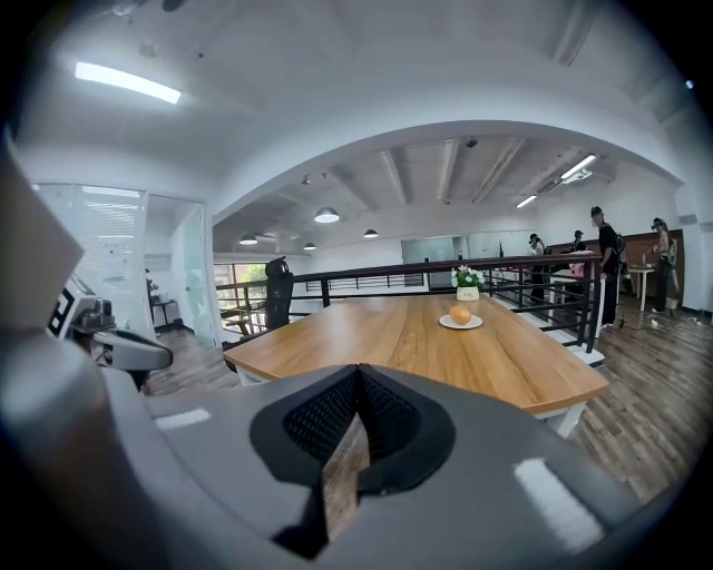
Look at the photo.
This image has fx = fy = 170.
**Could you estimate how far the light wooden tabletop at (447, 351) is from the camera? Not visible? Then just say None.**
0.39 meters

